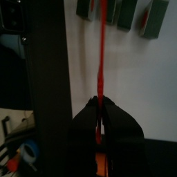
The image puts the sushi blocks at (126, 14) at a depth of 15.6 centimeters.
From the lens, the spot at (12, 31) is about 22.0 centimeters away.
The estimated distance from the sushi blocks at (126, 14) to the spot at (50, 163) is 33.2 centimeters.
